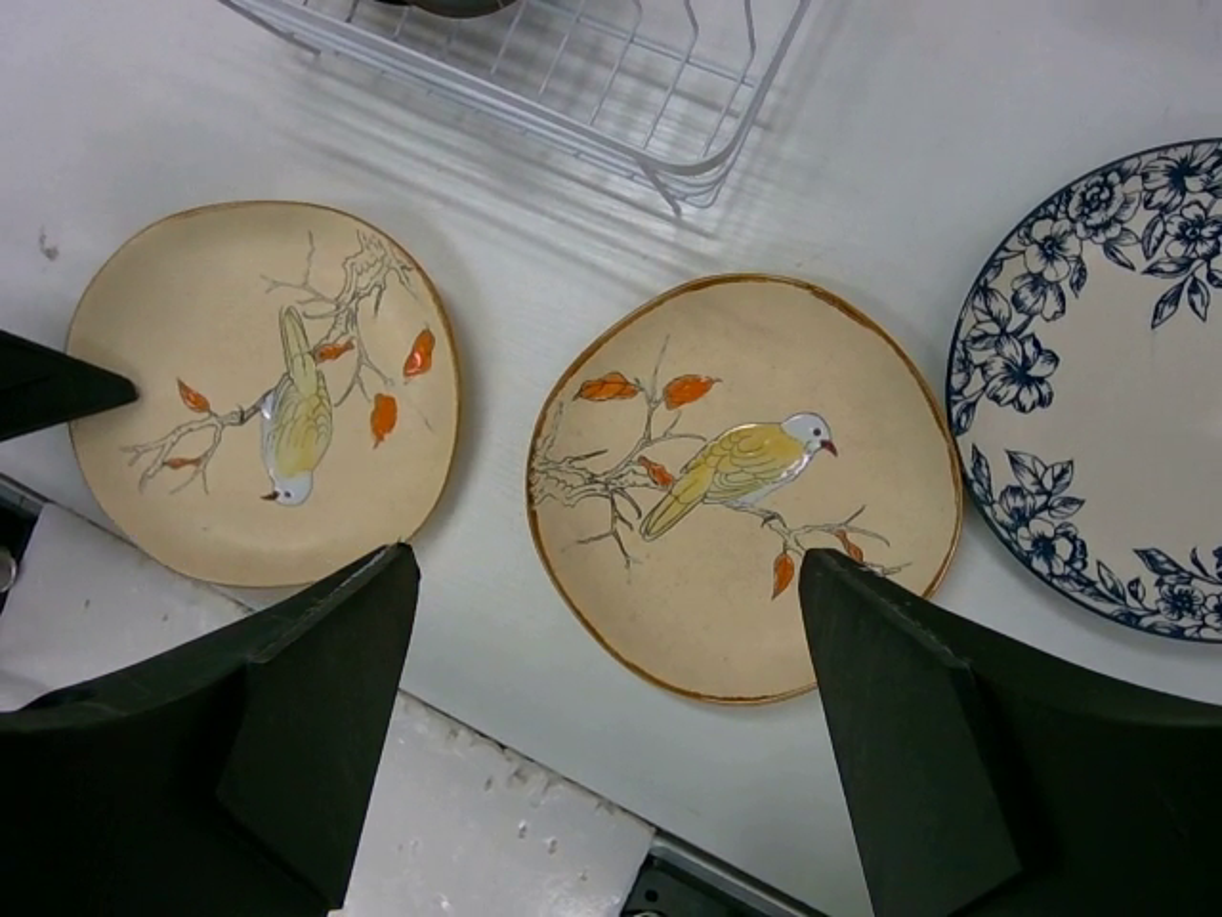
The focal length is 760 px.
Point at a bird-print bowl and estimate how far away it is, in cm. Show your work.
Pixel: (745, 428)
Endpoints: (576, 615), (904, 355)
Span in pixels = sqrt((904 - 576)^2 + (615 - 355)^2) = 419 px
Physical span: about 19.6 cm
Depth = focal length * physical span / span in pixels = 760 * 19.6 / 419 = 35.6 cm
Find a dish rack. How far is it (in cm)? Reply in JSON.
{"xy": [642, 86], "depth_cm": 38.8}
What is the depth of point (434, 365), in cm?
40.0
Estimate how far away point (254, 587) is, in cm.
41.4
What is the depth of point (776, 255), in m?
0.375
